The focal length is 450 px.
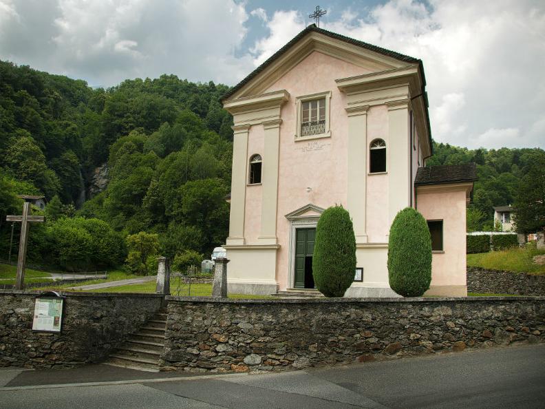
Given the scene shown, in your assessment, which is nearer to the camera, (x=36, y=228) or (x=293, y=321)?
(x=293, y=321)

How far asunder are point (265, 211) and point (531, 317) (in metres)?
10.2

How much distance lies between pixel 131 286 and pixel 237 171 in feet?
25.4

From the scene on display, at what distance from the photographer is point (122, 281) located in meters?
29.5

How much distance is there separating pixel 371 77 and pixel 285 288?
8819 mm

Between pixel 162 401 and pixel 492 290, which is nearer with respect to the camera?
pixel 162 401

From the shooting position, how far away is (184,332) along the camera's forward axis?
10453 mm

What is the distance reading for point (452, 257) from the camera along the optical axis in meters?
17.2

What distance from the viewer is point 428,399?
757cm

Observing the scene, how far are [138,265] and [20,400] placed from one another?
4532 cm

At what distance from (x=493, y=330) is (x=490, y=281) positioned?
20.4 meters

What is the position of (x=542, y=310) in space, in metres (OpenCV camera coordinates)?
(7.50, 2.93, 12.54)

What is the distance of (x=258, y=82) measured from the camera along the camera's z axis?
20062 mm

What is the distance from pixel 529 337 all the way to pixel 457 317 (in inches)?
97.3

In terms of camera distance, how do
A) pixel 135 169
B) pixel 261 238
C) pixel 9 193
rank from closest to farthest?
pixel 261 238 < pixel 9 193 < pixel 135 169

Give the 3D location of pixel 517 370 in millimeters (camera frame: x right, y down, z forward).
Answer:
(5089, 3443, 9398)

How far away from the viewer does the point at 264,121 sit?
19.6 meters

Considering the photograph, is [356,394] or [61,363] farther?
[61,363]

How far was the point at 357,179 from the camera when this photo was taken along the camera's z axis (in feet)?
57.2

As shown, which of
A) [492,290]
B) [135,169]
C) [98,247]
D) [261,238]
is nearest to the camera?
[261,238]

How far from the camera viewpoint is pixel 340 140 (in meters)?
18.0

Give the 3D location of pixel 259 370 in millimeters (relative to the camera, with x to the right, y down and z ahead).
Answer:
(-295, 3655, 9938)

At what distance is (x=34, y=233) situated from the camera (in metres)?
53.5
